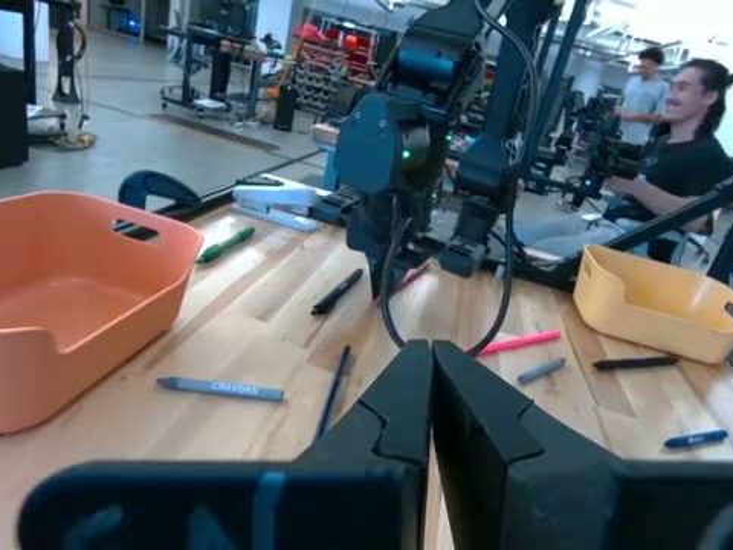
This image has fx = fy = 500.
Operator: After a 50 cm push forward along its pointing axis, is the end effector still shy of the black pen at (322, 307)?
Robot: Nope
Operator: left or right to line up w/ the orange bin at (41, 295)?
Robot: Left
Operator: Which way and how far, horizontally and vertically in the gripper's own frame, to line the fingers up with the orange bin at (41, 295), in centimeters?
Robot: Left: 29.7 cm / down: 9.4 cm
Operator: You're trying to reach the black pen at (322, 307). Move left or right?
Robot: Left
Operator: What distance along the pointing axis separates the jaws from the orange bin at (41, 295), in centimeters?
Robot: 27.4 cm
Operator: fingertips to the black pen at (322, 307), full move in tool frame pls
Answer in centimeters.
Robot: Left: 8.2 cm / down: 14.4 cm / forward: 36.7 cm
